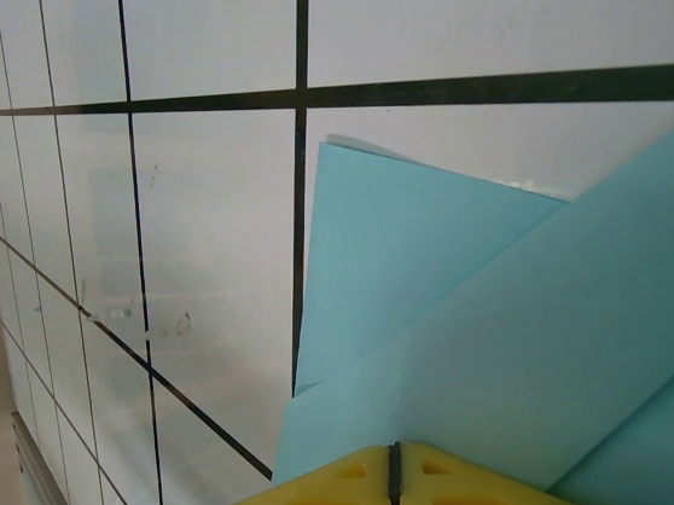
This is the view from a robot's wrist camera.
- end-effector offset to the paper located at 544,352: right by 2.1 centimetres, up by 3.3 centimetres, back by 0.8 centimetres
